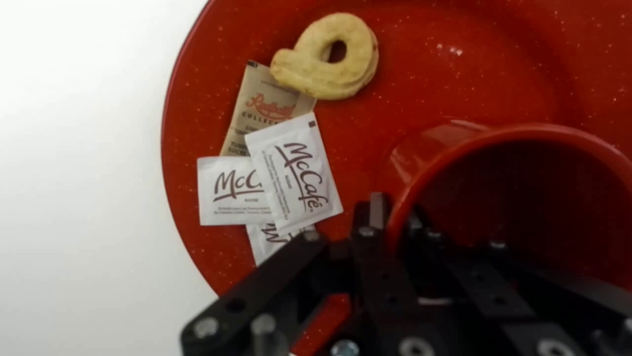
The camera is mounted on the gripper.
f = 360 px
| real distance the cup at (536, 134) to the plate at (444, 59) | 8.2 centimeters. |
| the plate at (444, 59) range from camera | 19.1 centimeters. |
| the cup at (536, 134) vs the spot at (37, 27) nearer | The cup at (536, 134). |
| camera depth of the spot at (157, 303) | 26.1 centimeters. |
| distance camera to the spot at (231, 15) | 18.4 centimeters. |
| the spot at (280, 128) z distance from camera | 20.4 centimeters. |
